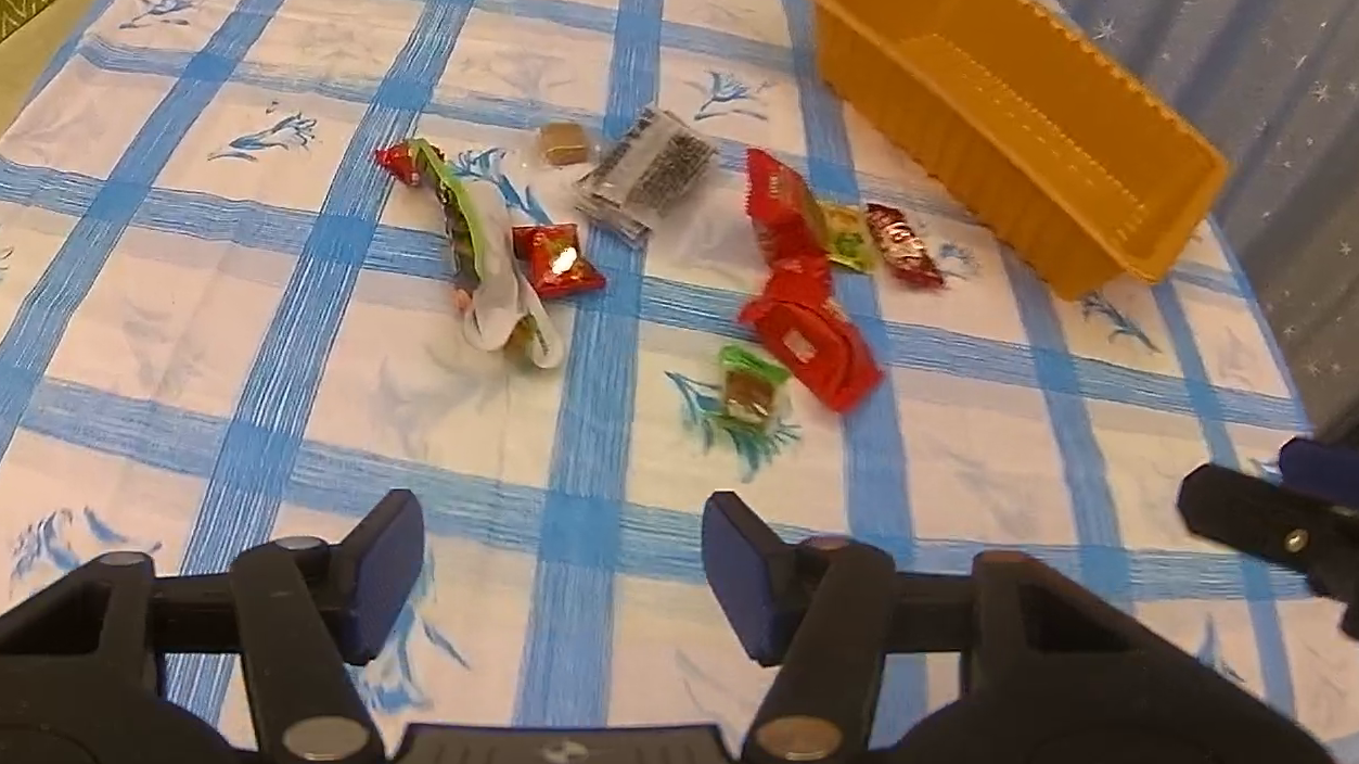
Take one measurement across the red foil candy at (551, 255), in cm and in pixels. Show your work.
Actual span: about 3.4 cm
Edges: (536, 225), (573, 295)
Span in pixels = sqrt((573 - 536)^2 + (295 - 225)^2) = 79 px
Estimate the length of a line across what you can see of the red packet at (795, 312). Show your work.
Actual span: about 10.0 cm
Edges: (747, 192), (837, 413)
Span in pixels = sqrt((837 - 747)^2 + (413 - 192)^2) = 239 px
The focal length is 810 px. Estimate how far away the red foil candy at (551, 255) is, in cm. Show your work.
Distance from the camera = focal length * actual span / span in pixels = 810 * 3.4 / 79 = 34.9 cm
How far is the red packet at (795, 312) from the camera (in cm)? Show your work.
Distance from the camera = focal length * actual span / span in pixels = 810 * 10.0 / 239 = 33.9 cm
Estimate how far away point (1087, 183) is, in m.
0.460
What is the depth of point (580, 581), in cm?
26.3
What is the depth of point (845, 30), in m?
0.429
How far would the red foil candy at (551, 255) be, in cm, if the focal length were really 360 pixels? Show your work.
Distance from the camera = focal length * actual span / span in pixels = 360 * 3.4 / 79 = 15.5 cm
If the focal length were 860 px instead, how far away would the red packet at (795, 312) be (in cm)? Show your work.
Distance from the camera = focal length * actual span / span in pixels = 860 * 10.0 / 239 = 36.0 cm
